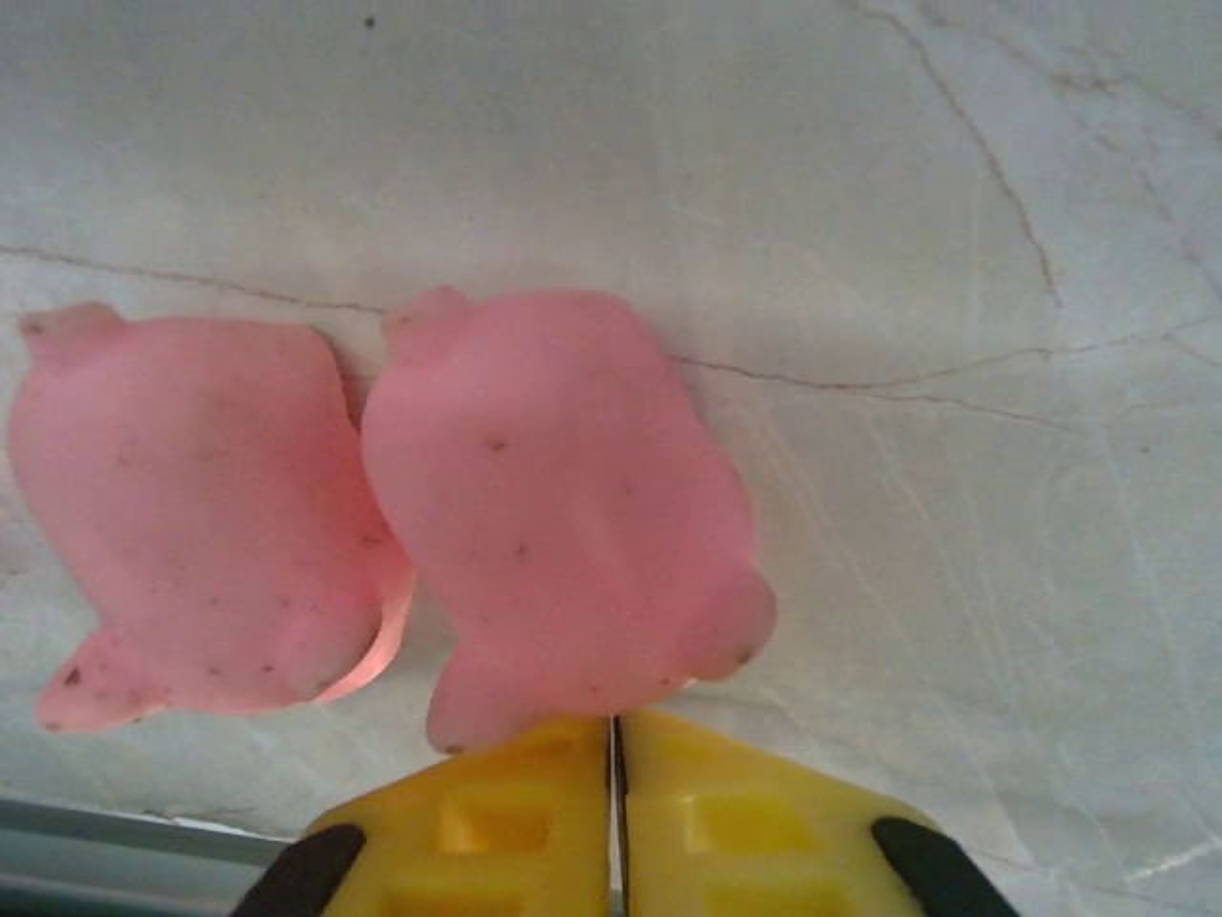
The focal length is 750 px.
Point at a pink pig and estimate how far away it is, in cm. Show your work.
Location: (184, 449)
Endpoints: (189, 319), (232, 712)
Span in the image = √((232 − 189)² + (712 − 319)²) = 395 px
Physical span ≈ 3.9 cm
Distance = focal length × physical span ÷ span in the image = 750 × 3.9 ÷ 395 = 7.4 cm
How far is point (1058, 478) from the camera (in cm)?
8.1
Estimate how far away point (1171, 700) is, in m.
0.093
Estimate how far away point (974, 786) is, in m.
0.103
